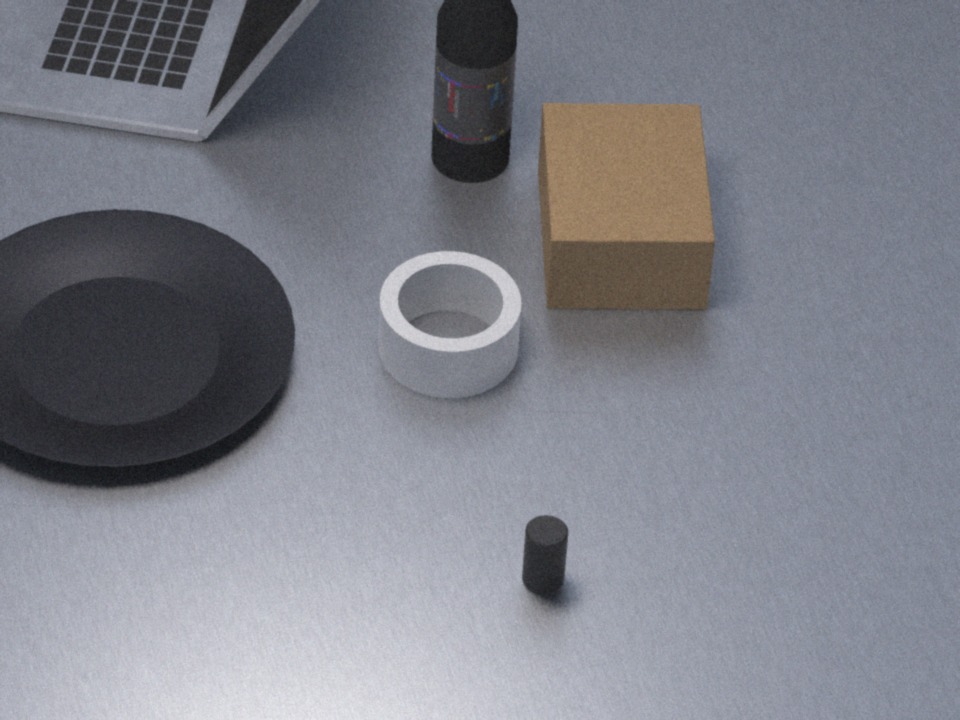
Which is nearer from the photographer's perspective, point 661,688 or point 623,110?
point 661,688

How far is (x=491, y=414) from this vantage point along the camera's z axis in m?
2.673

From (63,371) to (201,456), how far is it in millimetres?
127

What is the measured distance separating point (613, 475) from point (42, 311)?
1.432ft

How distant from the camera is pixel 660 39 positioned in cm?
296.5

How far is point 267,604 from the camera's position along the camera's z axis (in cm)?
254.1

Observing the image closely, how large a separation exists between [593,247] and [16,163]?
457 millimetres

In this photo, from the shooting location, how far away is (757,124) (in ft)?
9.513

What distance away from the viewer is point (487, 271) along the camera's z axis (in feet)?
8.877

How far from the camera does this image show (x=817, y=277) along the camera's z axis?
2.784 meters

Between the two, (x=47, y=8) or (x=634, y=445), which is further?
(x=47, y=8)

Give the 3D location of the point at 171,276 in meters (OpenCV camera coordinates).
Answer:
(-0.227, -0.061, 2.748)

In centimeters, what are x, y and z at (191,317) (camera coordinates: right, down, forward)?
(-21.0, -3.1, 272.3)

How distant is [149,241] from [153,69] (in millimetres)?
193

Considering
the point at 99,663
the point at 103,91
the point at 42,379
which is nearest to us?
the point at 99,663

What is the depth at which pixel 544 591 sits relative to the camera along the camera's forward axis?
8.381ft

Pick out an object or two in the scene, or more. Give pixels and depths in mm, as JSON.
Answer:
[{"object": "cylinder", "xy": [545, 554], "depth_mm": 2527}]

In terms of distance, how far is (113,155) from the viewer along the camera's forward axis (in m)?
2.845
